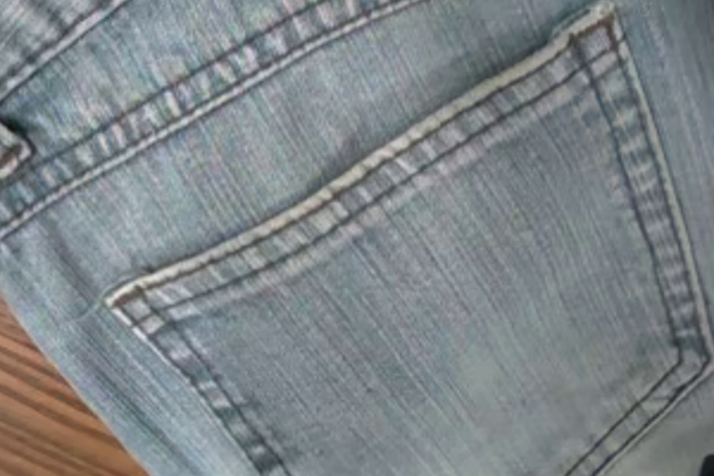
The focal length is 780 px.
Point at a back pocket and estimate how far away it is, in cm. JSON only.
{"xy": [434, 339], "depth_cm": 20.5}
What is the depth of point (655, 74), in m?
0.178
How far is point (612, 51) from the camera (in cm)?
17.5
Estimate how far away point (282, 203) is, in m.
0.188
